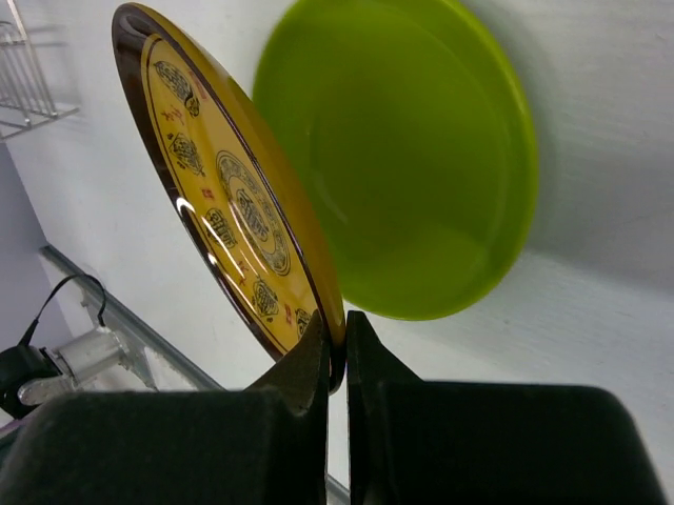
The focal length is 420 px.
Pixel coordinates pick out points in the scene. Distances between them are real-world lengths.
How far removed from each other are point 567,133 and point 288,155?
132 mm

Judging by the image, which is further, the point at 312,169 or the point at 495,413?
the point at 312,169

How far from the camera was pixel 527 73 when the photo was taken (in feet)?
0.468

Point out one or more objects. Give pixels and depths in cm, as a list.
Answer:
- yellow-green plate [411, 158]: 17.9 cm
- yellow patterned plate [225, 204]: 19.3 cm

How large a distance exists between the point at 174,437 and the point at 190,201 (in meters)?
0.195

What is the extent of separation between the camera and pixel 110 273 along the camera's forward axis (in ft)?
1.830

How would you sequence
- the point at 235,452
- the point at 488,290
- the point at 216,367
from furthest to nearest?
the point at 216,367 > the point at 488,290 > the point at 235,452

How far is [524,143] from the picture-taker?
140 mm

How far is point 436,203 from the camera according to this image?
0.585 feet

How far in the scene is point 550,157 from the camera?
14.9 cm

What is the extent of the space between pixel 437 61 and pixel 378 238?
8.5cm

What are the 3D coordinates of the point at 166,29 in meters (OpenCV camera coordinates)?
(-0.051, -0.065, 0.119)

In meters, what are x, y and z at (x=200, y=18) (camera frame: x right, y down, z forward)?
(-0.083, -0.139, 0.239)

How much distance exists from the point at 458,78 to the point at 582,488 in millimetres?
147

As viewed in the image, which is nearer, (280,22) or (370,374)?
(370,374)

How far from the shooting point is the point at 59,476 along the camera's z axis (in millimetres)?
30

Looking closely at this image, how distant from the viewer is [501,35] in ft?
0.470

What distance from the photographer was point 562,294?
0.542 ft
